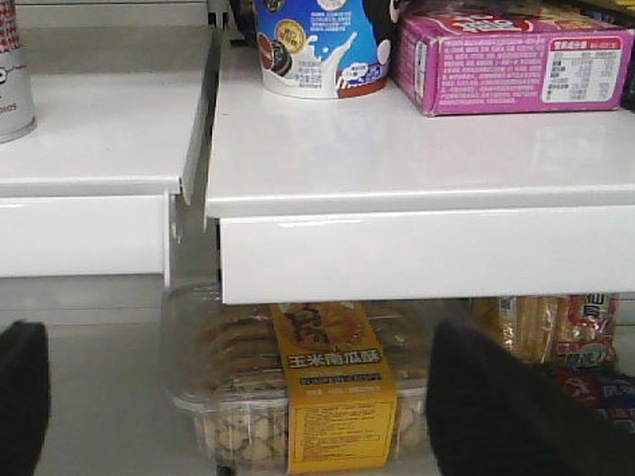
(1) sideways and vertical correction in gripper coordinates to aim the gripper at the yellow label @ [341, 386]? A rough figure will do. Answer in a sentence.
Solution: The in-plane displacement from the gripper axis to the yellow label @ [341, 386] amounts to 67mm right and 201mm down.
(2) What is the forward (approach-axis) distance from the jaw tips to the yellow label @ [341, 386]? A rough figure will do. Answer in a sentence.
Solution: In the gripper's forward direction, the gap from the tips to the yellow label @ [341, 386] measures 267mm.
